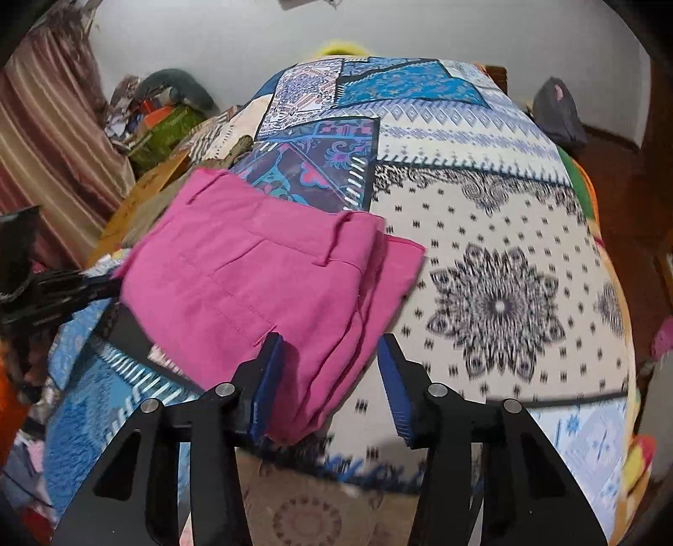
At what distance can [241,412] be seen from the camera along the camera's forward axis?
68 mm

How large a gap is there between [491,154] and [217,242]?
26.7cm

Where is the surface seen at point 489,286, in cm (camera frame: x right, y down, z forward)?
(11.3, 0.6, 15.9)

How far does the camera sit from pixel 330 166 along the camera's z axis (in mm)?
243

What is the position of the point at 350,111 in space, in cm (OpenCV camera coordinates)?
(2.7, -20.6, 27.3)

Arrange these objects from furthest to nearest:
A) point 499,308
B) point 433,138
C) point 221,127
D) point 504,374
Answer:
point 221,127 → point 433,138 → point 499,308 → point 504,374

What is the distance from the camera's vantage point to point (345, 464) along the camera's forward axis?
0.10 meters

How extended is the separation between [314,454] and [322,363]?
46 mm

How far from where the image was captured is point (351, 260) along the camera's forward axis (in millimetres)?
150

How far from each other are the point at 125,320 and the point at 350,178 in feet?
0.82

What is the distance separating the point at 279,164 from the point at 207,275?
0.17m

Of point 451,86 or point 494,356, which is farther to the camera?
point 451,86

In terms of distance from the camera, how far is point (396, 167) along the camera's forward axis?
0.23 metres

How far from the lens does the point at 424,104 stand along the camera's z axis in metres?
0.25

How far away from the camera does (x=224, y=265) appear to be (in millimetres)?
152

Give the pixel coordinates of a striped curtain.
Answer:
(55, 139)

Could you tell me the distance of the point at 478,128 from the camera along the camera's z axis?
220mm

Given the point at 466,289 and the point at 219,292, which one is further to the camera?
the point at 466,289
